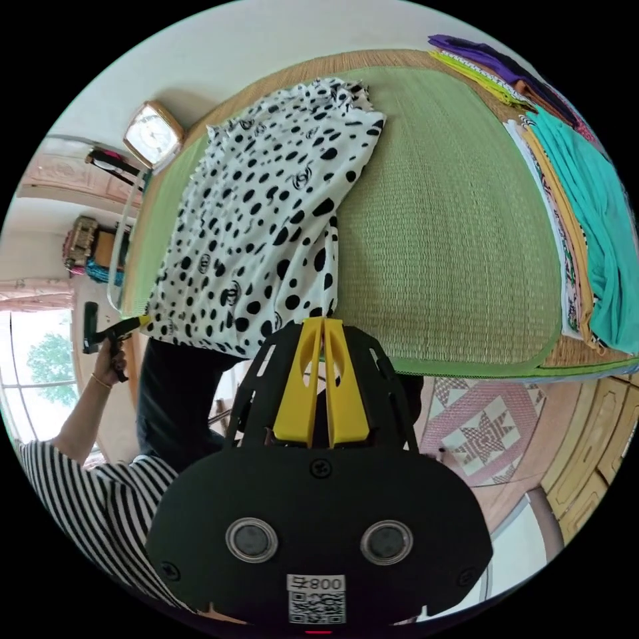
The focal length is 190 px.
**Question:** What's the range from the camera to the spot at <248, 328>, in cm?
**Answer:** 22.9 centimeters.

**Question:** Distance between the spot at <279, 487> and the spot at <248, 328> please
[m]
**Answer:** 0.209 meters.

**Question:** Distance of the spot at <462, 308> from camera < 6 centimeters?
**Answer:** No.

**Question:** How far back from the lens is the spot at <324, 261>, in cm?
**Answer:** 18.8 centimeters.

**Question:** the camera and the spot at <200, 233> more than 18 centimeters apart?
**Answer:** Yes.

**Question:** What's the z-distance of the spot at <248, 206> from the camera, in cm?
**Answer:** 24.7 centimeters.

